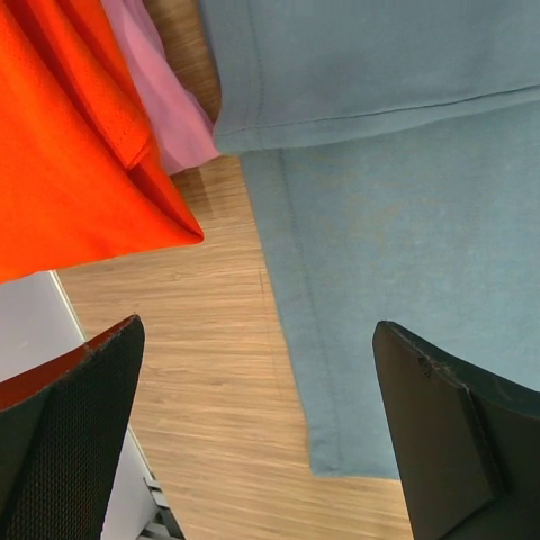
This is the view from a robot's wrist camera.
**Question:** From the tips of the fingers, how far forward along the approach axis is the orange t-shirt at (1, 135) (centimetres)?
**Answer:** 8.1 cm

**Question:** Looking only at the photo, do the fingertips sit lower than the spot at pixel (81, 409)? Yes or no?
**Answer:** No

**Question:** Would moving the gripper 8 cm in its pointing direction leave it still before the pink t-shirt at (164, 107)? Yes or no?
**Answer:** Yes

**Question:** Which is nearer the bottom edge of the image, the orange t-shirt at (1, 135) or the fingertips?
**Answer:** The fingertips

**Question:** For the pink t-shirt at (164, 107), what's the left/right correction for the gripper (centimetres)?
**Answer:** 4.7 cm left

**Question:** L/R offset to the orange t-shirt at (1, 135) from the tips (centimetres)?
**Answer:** 10.9 cm left

